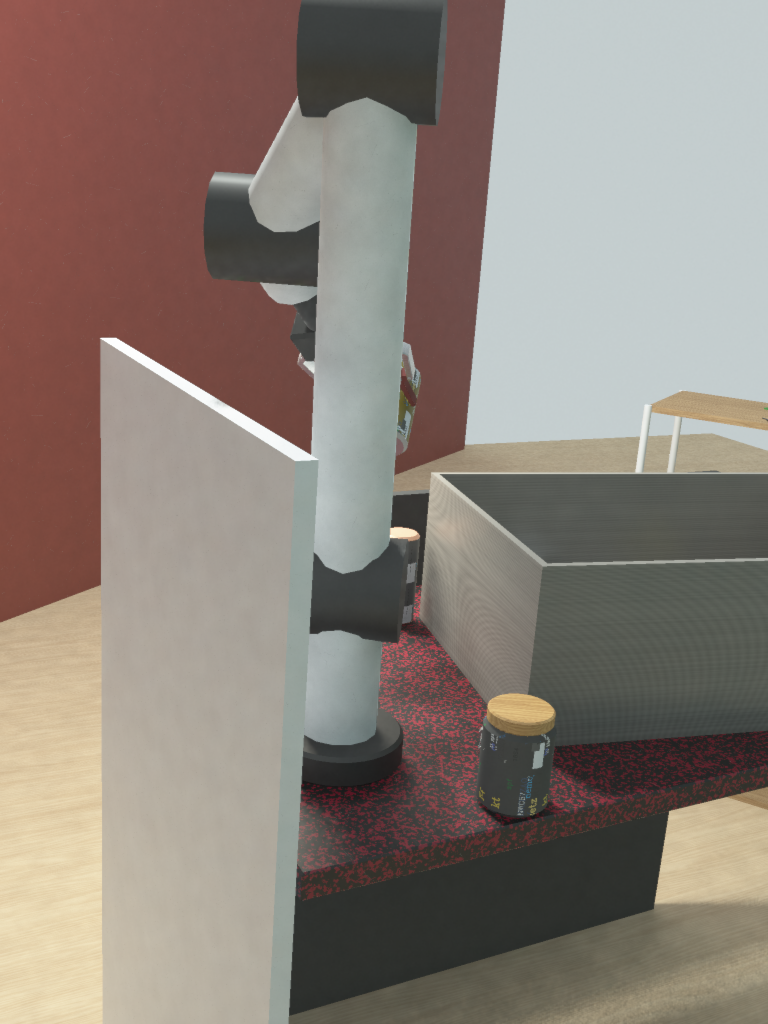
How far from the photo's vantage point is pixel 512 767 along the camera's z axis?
1095 millimetres

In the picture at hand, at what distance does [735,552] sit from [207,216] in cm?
102.6

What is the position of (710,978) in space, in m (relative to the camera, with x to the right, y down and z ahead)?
(0.633, 0.904, 2.142)

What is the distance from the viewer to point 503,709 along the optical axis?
1.110m

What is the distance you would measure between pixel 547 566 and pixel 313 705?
292 millimetres

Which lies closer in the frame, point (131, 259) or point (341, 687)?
point (341, 687)

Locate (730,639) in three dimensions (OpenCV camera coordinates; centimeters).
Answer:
(40.5, 14.9, 129.2)

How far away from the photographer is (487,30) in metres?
5.684

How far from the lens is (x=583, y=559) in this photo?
166.2 centimetres

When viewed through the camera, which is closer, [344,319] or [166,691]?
[344,319]

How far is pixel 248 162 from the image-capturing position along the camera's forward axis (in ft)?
13.782

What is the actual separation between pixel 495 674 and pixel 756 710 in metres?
0.317

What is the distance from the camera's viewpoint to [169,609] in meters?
1.226

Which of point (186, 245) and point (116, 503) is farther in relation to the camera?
point (186, 245)

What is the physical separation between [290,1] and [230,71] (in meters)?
0.465

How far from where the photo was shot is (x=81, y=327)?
3.616m

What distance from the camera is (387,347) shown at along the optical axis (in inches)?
40.65
